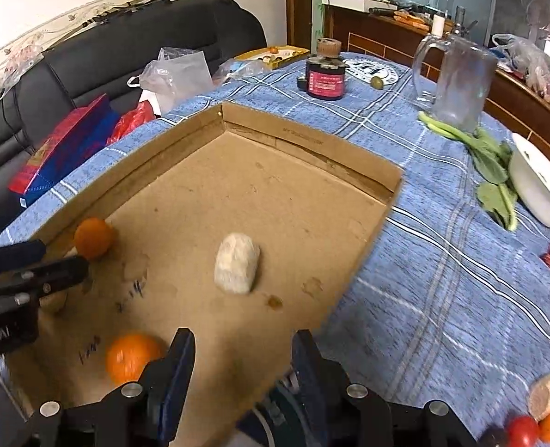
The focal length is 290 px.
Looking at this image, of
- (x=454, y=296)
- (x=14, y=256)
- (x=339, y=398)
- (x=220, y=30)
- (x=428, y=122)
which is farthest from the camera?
(x=220, y=30)

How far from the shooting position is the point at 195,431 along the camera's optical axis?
0.12 meters

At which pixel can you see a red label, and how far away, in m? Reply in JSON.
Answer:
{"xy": [325, 80], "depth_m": 0.358}

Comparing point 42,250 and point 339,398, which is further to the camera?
point 42,250

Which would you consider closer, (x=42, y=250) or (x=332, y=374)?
(x=332, y=374)

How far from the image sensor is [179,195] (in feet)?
0.79

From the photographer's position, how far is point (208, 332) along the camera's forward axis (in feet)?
0.53

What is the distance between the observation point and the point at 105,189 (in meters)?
0.22

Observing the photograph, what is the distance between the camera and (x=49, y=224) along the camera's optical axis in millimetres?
181

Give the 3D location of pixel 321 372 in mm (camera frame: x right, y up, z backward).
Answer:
(16, -47, -82)

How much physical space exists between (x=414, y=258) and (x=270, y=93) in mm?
290

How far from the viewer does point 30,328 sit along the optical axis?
7.4 centimetres

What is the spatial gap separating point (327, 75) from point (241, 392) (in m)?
0.38

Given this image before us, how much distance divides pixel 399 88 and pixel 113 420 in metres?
0.55

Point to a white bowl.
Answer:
(546, 193)

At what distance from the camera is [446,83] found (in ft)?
1.04

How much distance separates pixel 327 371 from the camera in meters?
0.08

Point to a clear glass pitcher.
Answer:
(456, 82)

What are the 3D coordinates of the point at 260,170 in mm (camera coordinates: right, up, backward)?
(-13, 50, -264)

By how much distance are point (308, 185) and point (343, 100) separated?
21.4 centimetres
